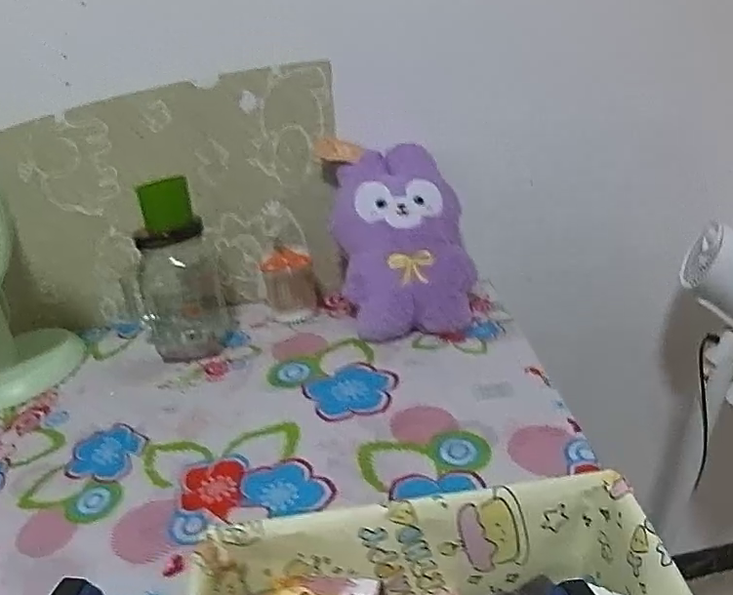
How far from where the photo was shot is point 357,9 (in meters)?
0.623

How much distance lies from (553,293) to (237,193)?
0.417 m

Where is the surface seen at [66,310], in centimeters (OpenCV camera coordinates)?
(-38.8, 0.4, 71.9)

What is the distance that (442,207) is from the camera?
62.3 cm

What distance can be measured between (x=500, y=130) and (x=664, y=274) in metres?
0.309

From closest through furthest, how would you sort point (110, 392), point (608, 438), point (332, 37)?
point (110, 392) → point (332, 37) → point (608, 438)

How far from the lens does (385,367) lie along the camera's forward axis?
1.829 ft

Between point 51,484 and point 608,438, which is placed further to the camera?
point 608,438

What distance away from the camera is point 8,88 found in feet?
1.986

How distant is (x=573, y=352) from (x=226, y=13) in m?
0.618

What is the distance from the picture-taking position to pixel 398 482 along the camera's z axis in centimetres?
40.3

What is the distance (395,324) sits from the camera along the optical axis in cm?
59.5

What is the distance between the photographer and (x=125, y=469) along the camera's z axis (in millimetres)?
442

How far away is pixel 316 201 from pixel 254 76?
0.166 meters

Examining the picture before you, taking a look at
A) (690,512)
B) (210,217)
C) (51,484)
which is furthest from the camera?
(690,512)

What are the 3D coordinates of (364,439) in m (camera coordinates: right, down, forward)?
(-0.001, 0.109, 0.454)

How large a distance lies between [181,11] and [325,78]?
181 millimetres

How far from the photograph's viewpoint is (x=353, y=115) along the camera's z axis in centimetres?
66.9

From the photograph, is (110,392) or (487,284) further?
(487,284)

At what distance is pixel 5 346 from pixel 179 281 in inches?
9.35

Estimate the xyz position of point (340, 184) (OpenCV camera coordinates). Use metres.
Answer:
(-0.027, -0.125, 0.656)

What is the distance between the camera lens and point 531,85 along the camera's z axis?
668 millimetres
